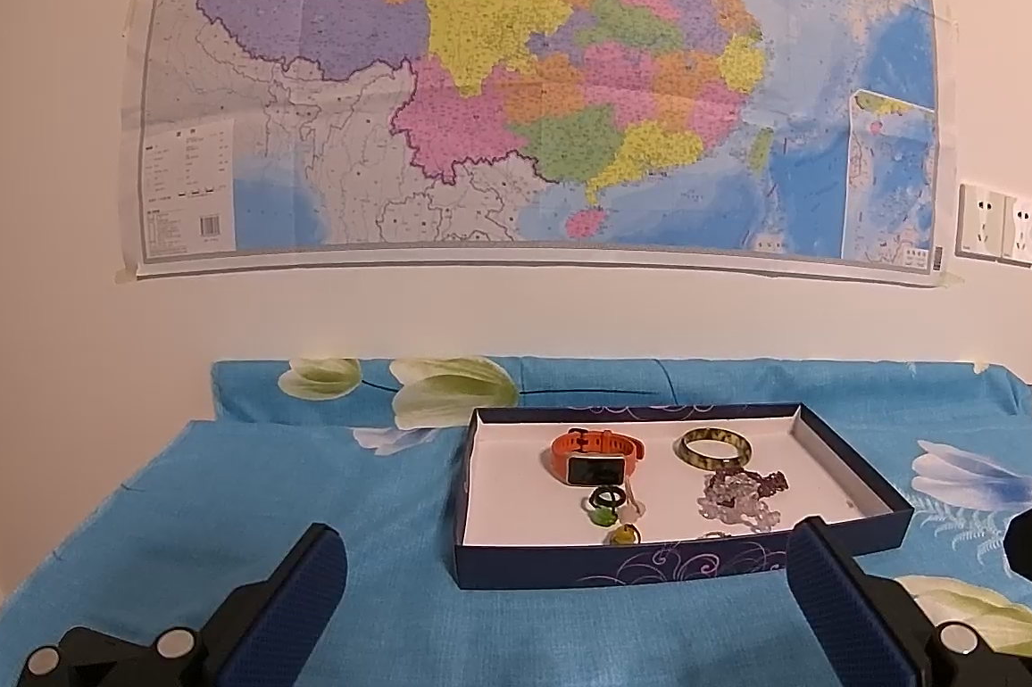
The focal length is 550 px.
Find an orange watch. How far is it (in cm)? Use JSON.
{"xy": [582, 457], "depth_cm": 38.8}
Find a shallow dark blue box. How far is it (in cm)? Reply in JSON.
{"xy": [517, 497], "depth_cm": 37.8}
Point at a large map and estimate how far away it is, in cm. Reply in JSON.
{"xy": [462, 26], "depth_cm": 43.0}
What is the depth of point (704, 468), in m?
0.418
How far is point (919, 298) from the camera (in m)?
0.544
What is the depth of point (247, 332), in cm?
50.7
